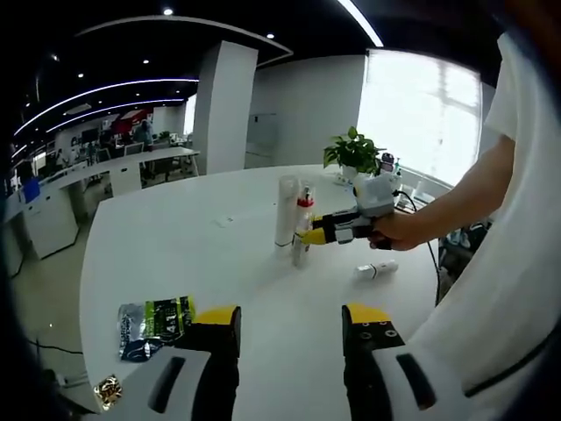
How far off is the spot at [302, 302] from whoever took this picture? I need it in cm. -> It's about 31.0cm away.
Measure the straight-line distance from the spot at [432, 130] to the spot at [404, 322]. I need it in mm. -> About 2436mm apart.
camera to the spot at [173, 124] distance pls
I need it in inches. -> About 177.0in from the camera.
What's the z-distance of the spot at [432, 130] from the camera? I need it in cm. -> Somewhere near 157.1cm.
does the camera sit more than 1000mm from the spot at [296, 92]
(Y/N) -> Y.
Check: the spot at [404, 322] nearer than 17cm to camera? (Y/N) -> N.
